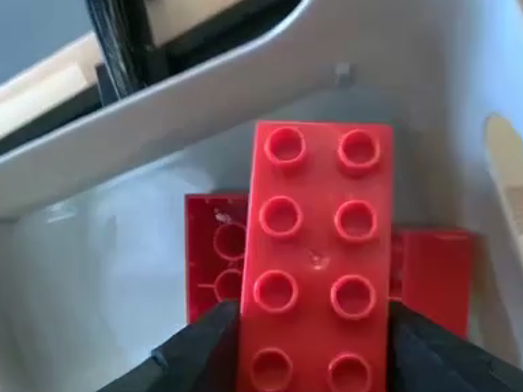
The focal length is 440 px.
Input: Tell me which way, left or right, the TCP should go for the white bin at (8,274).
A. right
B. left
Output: B. left
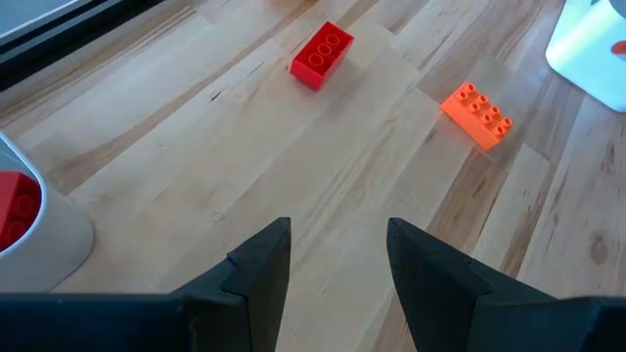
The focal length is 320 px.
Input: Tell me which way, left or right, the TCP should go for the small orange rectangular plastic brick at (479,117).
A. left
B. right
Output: B. right
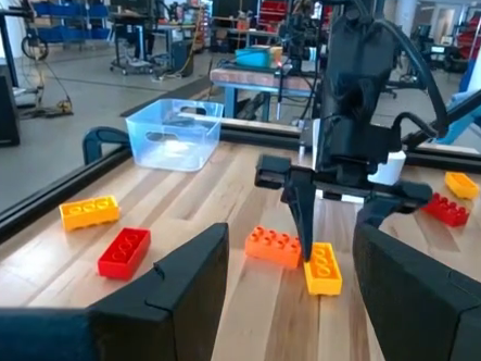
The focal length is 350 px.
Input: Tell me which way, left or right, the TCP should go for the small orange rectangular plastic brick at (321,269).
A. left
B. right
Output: B. right
